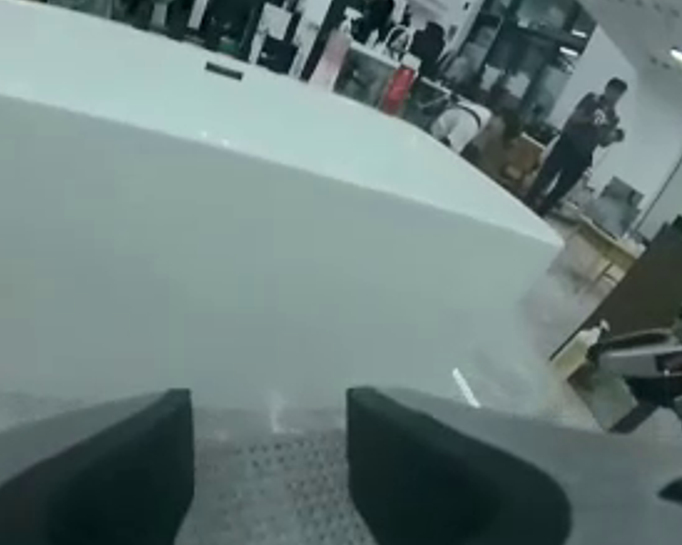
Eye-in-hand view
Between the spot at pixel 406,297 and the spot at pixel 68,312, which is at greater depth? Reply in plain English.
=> The spot at pixel 406,297, it's more distant.
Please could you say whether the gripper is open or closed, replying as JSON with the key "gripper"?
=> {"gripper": "open"}
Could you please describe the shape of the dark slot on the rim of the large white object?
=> It is a small, narrow rectangle with a long, thin outline.
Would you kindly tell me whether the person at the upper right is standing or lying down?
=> Standing upright
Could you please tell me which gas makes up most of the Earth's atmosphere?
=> Nitrogen makes up most of the Earth's atmosphere.
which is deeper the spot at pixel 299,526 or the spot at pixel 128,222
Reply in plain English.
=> The more distant is the spot at pixel 299,526.
